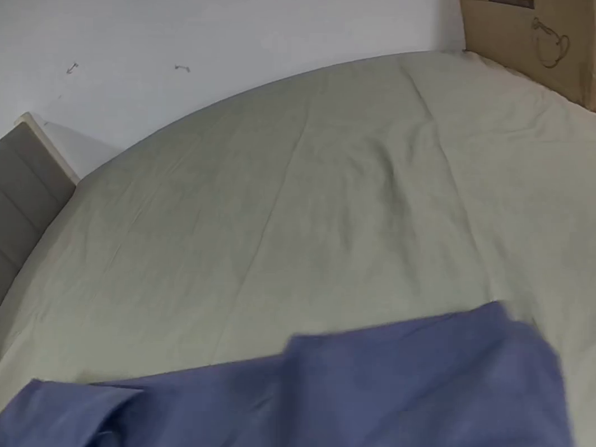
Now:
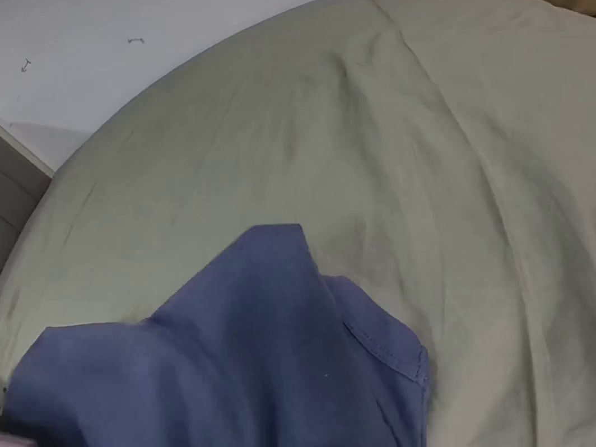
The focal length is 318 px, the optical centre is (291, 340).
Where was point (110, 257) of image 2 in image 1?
[172, 296]
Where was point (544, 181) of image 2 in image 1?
[528, 300]
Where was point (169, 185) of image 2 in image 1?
[231, 242]
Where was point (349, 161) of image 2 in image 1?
[393, 264]
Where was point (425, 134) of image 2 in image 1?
[450, 250]
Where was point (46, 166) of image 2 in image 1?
[73, 172]
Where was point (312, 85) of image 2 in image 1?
[361, 176]
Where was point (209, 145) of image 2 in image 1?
[268, 212]
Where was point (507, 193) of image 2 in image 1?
[501, 308]
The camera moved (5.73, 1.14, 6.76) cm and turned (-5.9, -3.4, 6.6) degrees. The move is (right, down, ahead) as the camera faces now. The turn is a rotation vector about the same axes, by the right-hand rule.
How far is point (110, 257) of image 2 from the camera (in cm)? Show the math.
Same point in image 1: (172, 296)
Lens distortion: too large to triangulate
Depth by eye ≈ 27.1 cm
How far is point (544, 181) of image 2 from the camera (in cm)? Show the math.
Same point in image 1: (528, 300)
Lens distortion: too large to triangulate
Depth by eye ≈ 12.1 cm
